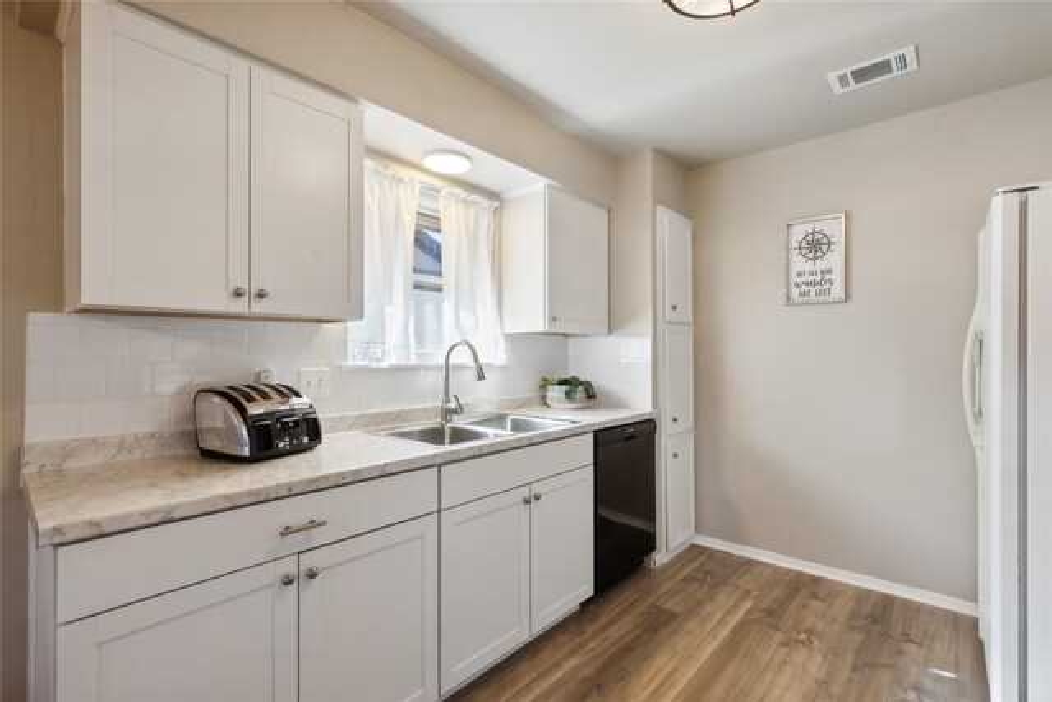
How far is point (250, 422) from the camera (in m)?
1.511
